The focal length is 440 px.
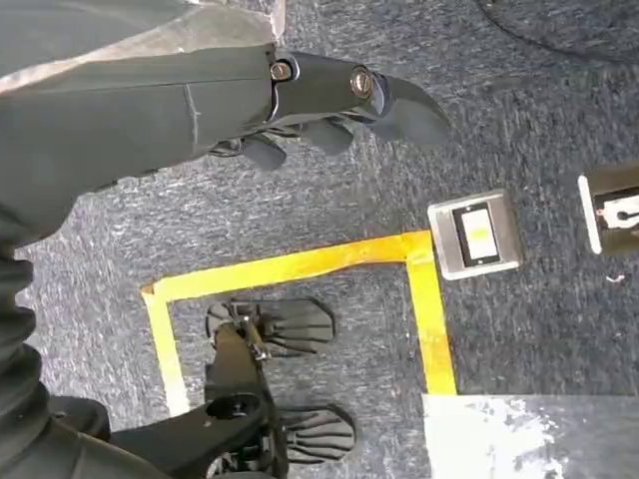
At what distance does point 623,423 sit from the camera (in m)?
0.62

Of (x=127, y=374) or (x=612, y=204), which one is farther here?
(x=127, y=374)

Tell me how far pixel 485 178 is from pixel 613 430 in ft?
1.35

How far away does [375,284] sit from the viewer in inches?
27.43

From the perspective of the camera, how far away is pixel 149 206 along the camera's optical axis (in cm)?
80.3

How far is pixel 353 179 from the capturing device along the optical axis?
68.9 cm

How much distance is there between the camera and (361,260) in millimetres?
699

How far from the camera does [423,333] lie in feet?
2.24

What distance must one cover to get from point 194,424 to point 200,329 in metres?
0.47

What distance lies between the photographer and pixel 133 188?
2.658ft

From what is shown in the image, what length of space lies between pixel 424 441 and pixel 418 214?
37.0 cm

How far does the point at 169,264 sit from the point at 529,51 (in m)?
0.68

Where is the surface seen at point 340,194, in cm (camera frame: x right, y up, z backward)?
(3.4, 7.3, -69.7)

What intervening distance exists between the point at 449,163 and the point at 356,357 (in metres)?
0.34

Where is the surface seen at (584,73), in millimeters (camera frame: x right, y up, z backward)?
(362, 227, -589)

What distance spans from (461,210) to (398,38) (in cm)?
27.4

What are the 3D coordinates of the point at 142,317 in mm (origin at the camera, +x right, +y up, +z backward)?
(-342, -152, -836)

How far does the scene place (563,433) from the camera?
641 millimetres

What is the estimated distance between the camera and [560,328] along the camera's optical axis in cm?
62.8

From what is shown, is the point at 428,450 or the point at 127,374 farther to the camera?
the point at 127,374

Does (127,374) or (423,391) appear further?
(127,374)
